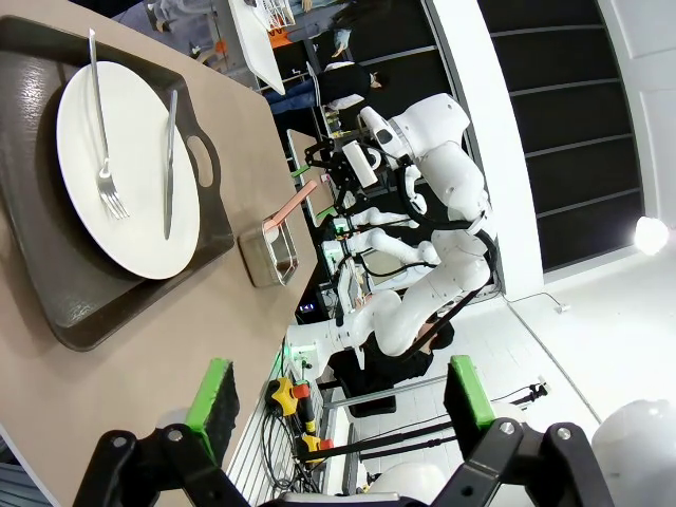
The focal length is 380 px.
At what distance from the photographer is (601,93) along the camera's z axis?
386.6cm

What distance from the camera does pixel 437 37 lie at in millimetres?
4024

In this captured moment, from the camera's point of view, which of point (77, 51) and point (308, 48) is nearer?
point (77, 51)

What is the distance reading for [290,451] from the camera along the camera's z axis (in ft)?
3.204

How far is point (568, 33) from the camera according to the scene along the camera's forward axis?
3.684 metres

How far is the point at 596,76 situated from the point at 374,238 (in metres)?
4.147

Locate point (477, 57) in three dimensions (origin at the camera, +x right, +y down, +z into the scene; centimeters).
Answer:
(169.7, -243.1, 397.2)

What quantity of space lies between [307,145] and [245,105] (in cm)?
176.6

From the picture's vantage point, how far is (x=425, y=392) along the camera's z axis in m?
3.500

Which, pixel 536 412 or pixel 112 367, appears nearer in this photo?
pixel 112 367

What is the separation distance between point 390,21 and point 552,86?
218.4cm

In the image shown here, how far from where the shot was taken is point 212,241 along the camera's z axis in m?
0.551

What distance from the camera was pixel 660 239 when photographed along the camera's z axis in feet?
7.759

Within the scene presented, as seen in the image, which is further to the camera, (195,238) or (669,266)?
(669,266)

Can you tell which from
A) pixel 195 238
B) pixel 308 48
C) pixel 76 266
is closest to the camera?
pixel 76 266

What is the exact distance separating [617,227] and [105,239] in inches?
229.48

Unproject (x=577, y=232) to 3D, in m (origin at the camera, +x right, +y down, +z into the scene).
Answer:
(3.240, -0.360, 4.479)

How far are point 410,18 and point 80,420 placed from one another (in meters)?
4.981

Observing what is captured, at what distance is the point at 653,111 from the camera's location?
336.4 centimetres

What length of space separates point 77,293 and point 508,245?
16.350ft

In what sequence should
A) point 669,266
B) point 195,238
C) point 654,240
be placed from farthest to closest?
point 669,266 → point 654,240 → point 195,238

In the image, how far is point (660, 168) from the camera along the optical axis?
359.7cm

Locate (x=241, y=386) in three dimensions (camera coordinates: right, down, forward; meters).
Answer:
(-0.140, 0.186, 0.532)
